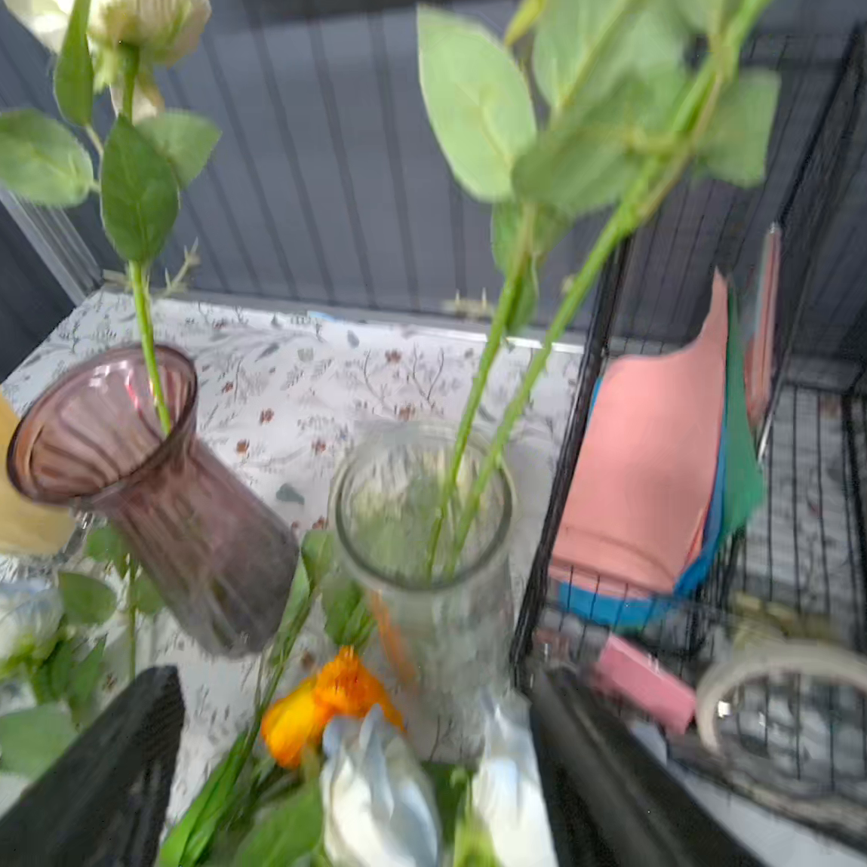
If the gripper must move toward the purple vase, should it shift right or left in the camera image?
left

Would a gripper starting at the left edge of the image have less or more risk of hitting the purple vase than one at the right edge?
more

